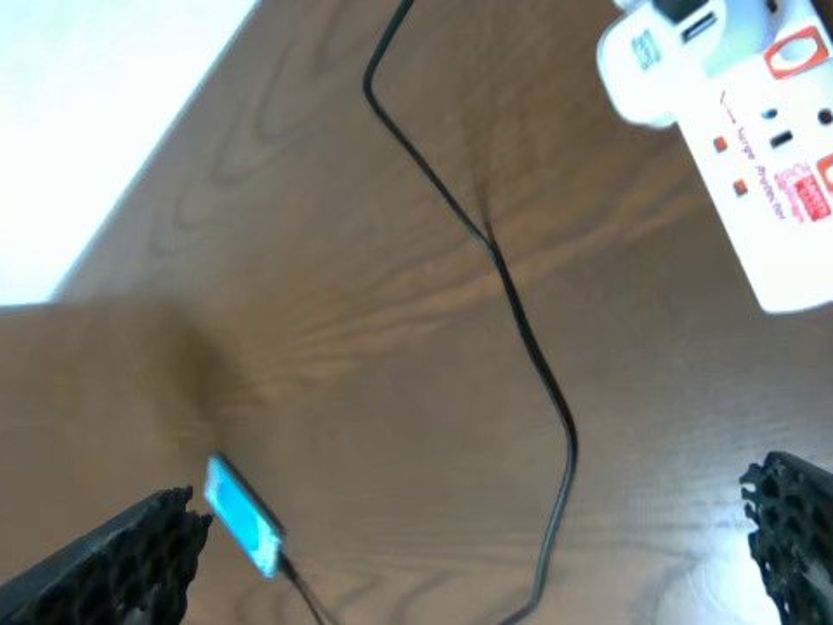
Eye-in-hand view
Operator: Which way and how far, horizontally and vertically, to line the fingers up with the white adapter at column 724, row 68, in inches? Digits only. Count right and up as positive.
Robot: [4.3, 2.6]
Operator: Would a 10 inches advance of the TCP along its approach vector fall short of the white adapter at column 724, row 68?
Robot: no
